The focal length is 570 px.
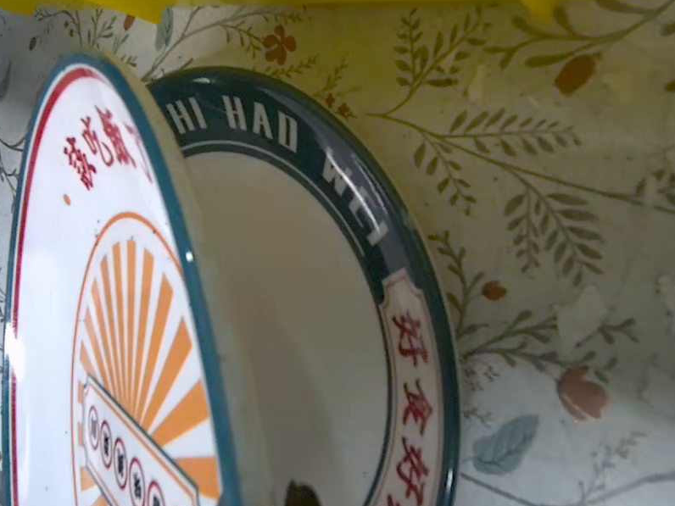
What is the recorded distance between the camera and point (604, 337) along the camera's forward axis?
6.30 inches

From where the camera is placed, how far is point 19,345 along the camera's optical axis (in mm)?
214

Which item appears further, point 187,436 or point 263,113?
point 263,113

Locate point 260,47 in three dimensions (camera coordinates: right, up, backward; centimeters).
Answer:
(-3.0, 7.5, -21.1)

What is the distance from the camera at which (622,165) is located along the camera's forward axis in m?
0.15

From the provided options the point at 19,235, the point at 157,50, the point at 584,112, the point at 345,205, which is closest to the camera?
the point at 584,112

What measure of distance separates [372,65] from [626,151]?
0.258 ft

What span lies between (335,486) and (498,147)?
109 millimetres

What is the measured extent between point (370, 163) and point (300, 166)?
0.03m

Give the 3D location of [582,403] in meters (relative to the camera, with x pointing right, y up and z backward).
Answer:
(0.064, -0.036, -0.164)

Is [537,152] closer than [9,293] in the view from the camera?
Yes

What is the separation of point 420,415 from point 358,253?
0.155 feet

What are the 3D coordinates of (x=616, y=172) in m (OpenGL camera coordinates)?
(0.071, 0.020, -0.155)

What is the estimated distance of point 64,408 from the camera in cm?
19.9

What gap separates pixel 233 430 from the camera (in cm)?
7.0

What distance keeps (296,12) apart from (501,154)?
89 millimetres

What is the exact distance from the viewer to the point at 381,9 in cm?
18.5

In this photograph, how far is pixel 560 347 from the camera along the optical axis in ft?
0.54

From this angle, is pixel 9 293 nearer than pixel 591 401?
No

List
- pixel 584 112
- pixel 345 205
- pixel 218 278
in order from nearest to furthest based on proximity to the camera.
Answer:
pixel 218 278 → pixel 584 112 → pixel 345 205

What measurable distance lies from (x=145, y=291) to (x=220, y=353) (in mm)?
81

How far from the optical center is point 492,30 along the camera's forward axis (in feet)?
0.55

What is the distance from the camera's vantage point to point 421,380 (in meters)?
0.17
